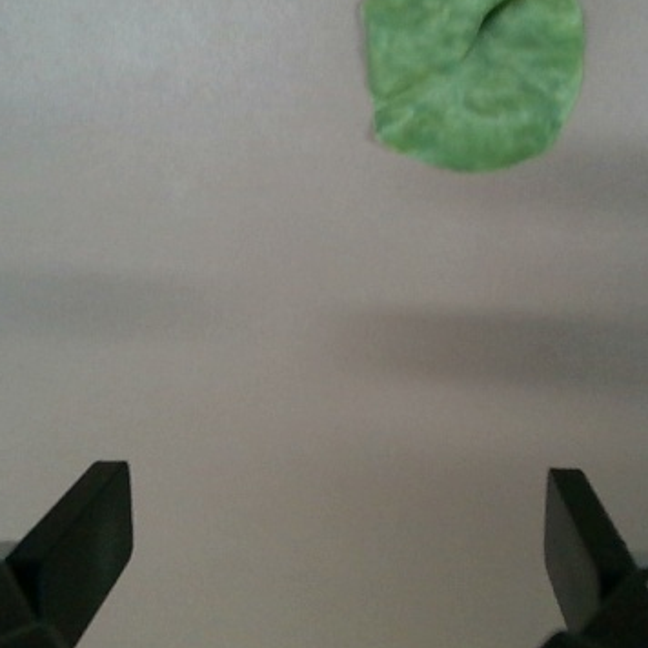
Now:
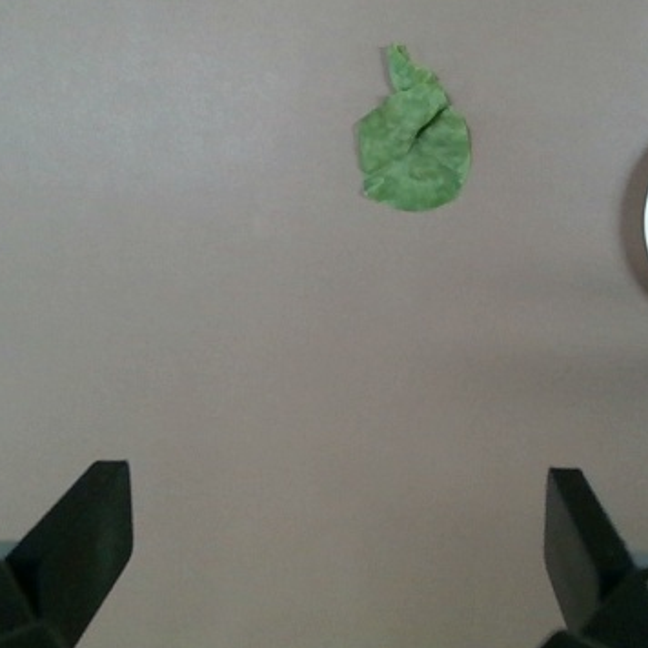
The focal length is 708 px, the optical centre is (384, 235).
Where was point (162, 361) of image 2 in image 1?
[18, 423]
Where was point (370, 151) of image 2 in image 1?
[389, 56]
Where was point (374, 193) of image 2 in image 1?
[394, 138]
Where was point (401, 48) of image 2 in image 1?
out of view
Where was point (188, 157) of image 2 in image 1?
[42, 60]
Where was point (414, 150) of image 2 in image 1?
[474, 54]
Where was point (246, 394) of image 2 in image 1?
[165, 481]
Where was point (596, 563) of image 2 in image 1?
on the gripper
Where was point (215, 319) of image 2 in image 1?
[106, 356]
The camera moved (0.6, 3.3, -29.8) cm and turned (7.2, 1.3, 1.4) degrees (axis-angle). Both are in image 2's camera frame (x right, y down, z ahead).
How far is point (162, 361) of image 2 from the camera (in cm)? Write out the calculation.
Same point in image 1: (18, 423)
Lens distortion: small
Corrected for the turn = (18, 423) rotated by (-7.2, -1.3, -1.4) degrees = (-13, 535)
Disparity in x = -13 - 162 = -175 px
Pixels from centre = -13 - 384 = -397 px
Depth = (focal length × move right - pixels from centre × move ahead) / disparity = (708 × 0.6 - (-397) × (-29.8)) / (-175) = (424.8 - 11830.6) / (-175) = -11405.8 / (-175) = 65.2 cm
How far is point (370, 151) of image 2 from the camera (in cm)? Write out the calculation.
Same point in image 1: (389, 56)
Lens distortion: small
Corrected for the turn = (389, 56) rotated by (-7.2, -1.3, -1.4) degrees = (370, 148)
Disparity in y = 148 - 151 = -3 px, too small to triangulate
Depth by eye ≈ 62.9 cm
